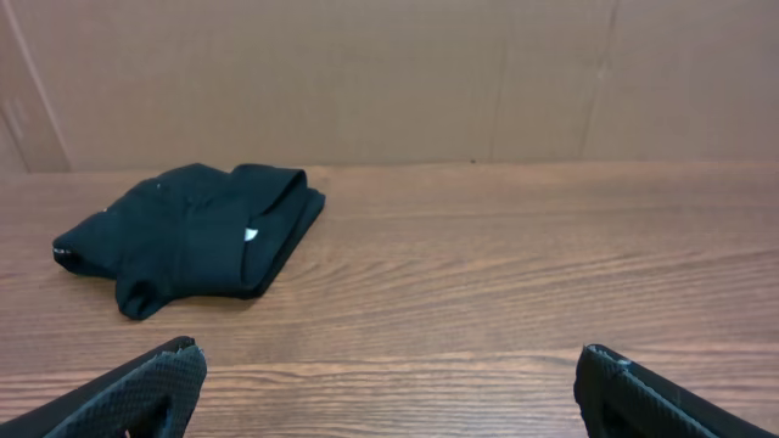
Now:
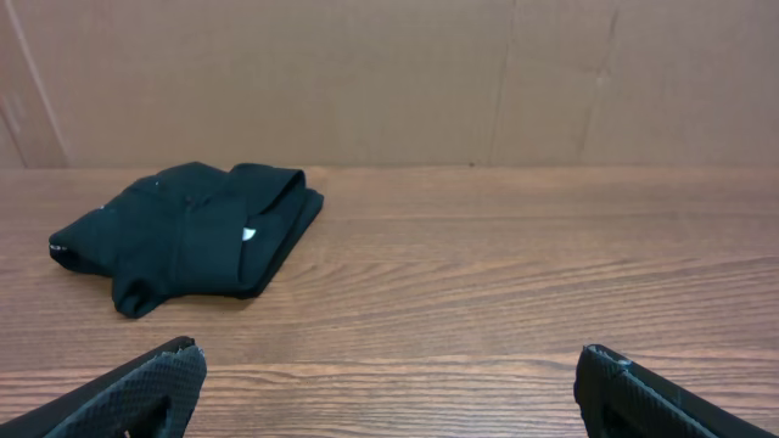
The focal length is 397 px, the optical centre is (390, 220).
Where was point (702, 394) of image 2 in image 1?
[708, 389]
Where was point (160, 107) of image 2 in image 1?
[160, 110]
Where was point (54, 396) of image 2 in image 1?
[57, 397]
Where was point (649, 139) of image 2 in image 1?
[651, 133]
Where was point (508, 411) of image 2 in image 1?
[513, 408]
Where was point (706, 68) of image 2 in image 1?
[708, 61]
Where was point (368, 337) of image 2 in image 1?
[371, 335]
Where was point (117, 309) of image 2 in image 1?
[121, 311]
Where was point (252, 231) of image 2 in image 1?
[254, 232]
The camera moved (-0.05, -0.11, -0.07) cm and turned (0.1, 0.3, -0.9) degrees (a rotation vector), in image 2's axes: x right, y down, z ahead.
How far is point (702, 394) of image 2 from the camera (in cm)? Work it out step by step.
In image 1: (708, 389)
Lens distortion: small
Without the rotation = (708, 389) rotated by (-0.1, -0.3, 0.9) degrees = (702, 394)
Parallax in x = 702 - 702 = 0 px, too small to triangulate
Depth ≈ 27.7 cm
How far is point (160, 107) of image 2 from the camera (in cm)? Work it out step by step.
In image 1: (160, 110)
Lens distortion: small
Without the rotation = (160, 110) rotated by (-0.1, -0.3, 0.9) degrees = (159, 107)
Parallax in x = 159 - 160 = -1 px, too small to triangulate
Depth ≈ 58.0 cm
